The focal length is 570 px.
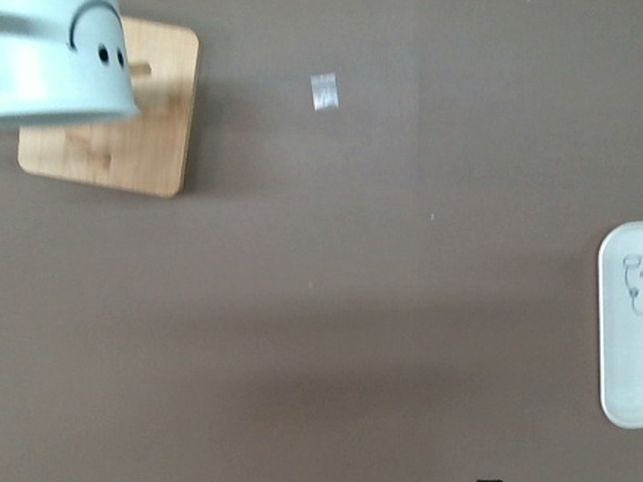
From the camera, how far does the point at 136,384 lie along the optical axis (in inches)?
23.57

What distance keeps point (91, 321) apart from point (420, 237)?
1.145 feet

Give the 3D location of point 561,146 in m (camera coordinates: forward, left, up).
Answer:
(0.563, -0.239, 0.094)

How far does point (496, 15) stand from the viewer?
555 millimetres

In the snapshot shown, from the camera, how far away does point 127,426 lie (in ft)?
1.978

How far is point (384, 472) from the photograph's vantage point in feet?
1.956

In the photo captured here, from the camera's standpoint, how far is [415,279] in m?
0.579

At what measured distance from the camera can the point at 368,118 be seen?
1.864ft

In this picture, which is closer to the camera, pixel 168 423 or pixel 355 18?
pixel 355 18

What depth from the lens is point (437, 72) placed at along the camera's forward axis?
562mm

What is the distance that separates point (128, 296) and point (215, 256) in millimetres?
100

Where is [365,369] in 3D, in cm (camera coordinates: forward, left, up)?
(58.8, -4.6, -13.5)

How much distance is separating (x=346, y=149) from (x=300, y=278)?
5.41 inches

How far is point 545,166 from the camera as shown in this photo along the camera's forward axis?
0.565 metres

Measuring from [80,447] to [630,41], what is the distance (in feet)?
2.296

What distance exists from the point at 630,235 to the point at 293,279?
34.6cm

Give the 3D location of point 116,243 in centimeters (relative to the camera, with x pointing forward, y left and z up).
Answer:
(58.8, 20.7, -0.3)

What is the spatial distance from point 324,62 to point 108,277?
0.306 meters

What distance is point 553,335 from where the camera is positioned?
1.897 feet

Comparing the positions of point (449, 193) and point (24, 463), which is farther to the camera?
point (24, 463)
